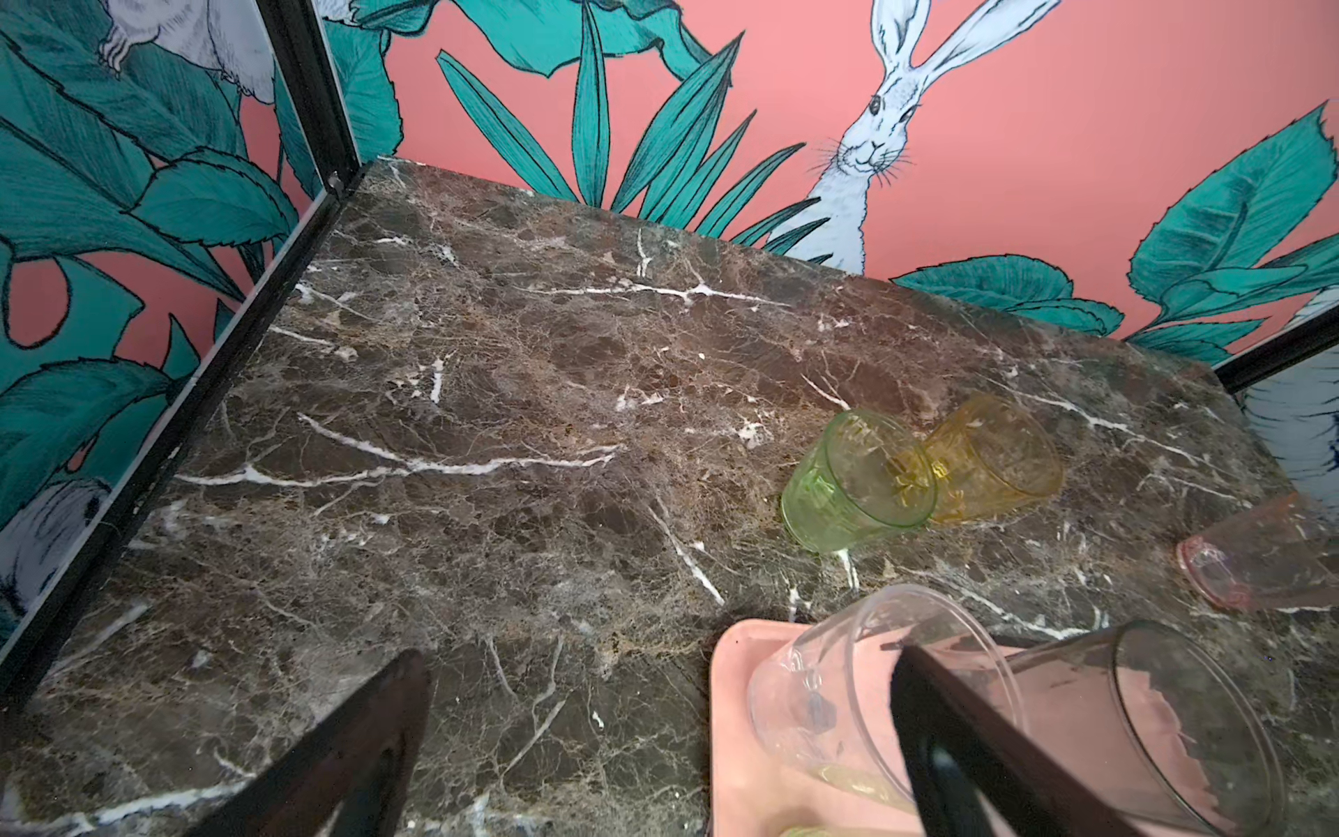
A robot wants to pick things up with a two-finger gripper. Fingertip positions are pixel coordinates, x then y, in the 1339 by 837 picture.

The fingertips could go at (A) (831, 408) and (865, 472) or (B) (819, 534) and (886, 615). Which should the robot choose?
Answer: A

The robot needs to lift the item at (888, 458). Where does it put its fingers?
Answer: [[815, 428], [859, 552]]

